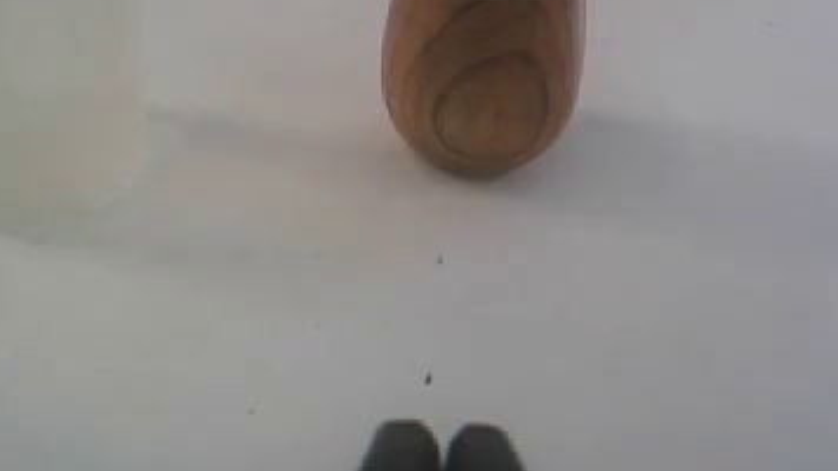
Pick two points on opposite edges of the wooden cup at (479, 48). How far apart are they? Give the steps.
Actual size: about 7.1 cm
Opposite edges: (382, 45), (582, 53)
Apparent size = sqrt((582 - 382)^2 + (53 - 45)^2) = 200 px
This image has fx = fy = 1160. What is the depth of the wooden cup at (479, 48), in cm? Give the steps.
Distance = focal length * actual size / apparent size = 1160 * 7.1 / 200 = 41.2 cm
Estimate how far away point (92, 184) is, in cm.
40.0
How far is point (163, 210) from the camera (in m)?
0.41
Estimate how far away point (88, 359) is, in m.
0.35
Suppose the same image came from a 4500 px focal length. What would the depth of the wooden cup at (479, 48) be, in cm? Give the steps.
Distance = focal length * actual size / apparent size = 4500 * 7.1 / 200 = 159.8 cm
